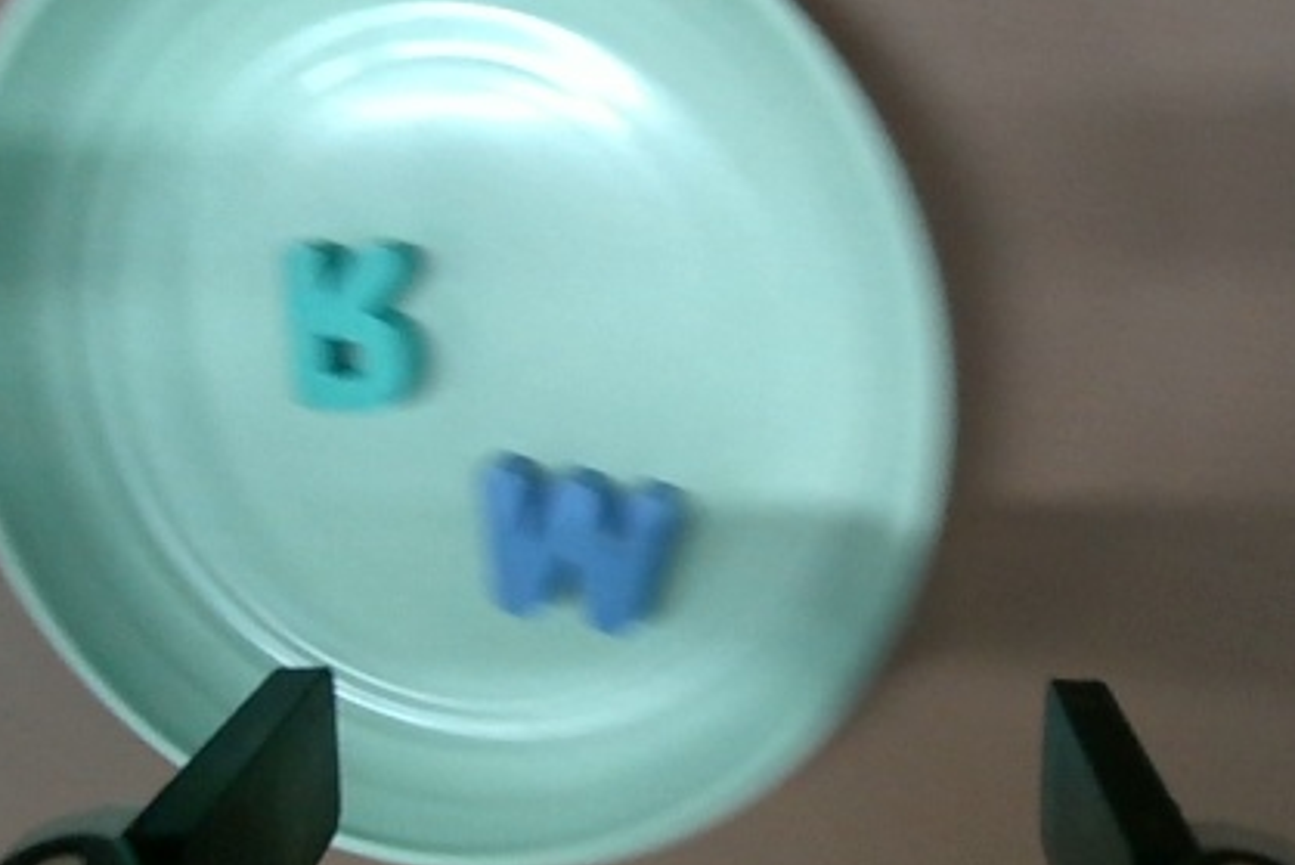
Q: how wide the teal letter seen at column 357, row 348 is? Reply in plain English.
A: Maybe 0.025 m.
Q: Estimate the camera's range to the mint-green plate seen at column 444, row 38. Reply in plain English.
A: Approximately 0.227 m.
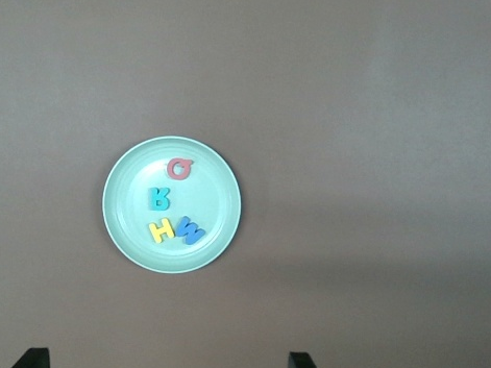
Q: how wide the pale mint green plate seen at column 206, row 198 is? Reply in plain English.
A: Maybe 0.199 m.
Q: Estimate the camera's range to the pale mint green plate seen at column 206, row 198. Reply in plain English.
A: Approximately 0.601 m.
